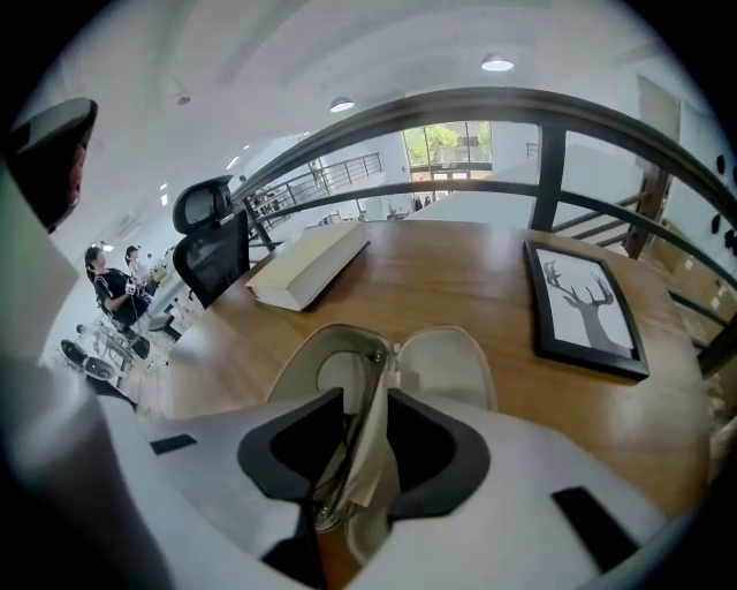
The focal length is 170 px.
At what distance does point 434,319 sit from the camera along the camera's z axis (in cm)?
18.4

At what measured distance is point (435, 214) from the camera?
5.764 feet

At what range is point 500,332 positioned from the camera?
0.150 meters

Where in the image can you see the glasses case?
(443, 362)

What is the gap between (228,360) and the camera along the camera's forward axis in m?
0.221

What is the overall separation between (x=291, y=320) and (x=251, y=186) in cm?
90.0

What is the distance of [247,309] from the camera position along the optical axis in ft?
1.002

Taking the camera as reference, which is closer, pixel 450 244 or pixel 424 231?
pixel 450 244

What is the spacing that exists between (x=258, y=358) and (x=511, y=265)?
0.379 meters

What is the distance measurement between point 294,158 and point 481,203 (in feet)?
5.556

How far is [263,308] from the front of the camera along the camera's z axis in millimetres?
292

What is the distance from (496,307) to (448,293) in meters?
0.059

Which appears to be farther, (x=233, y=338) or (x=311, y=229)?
(x=311, y=229)

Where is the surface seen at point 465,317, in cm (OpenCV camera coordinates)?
(10.5, 1.8, 17.4)

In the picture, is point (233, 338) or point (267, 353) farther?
point (233, 338)

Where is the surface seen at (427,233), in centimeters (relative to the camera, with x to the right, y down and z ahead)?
(11.8, -13.4, 32.5)

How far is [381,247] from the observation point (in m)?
0.327

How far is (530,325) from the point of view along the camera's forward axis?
0.469 ft
